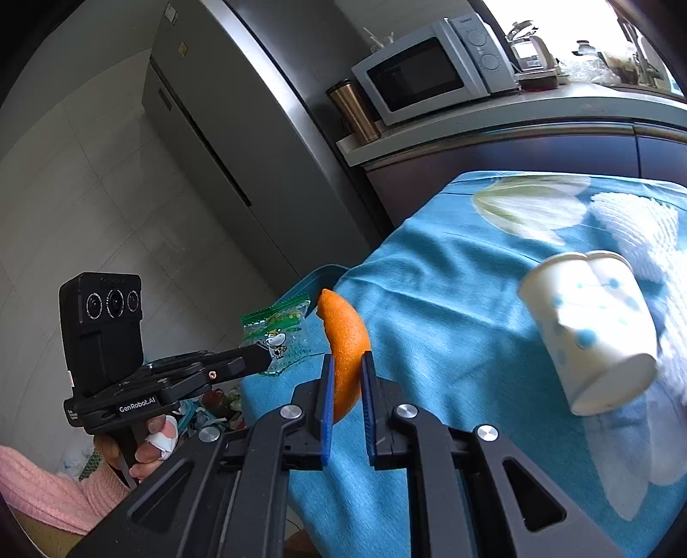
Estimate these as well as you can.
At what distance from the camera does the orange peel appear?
5.1in
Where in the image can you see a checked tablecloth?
checked tablecloth not visible
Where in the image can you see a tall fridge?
(240, 128)
